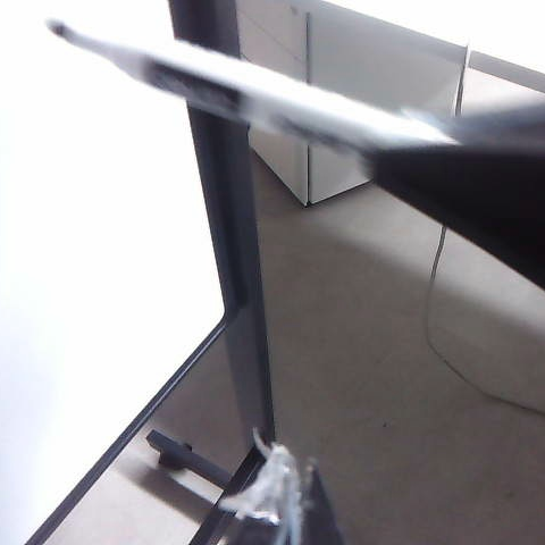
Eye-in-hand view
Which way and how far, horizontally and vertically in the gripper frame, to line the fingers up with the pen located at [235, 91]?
Left 2.1 cm, then up 5.5 cm.
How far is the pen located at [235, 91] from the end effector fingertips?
Roughly 10.0 cm.
